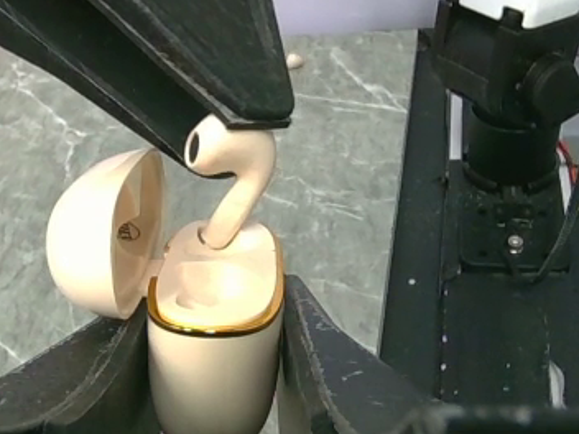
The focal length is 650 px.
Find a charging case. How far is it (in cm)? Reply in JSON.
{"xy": [214, 301], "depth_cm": 10.5}
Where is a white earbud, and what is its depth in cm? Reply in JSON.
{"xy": [214, 150], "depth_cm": 12.5}
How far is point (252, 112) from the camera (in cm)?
12.2
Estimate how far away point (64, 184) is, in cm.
59.8
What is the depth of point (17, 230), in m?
0.562
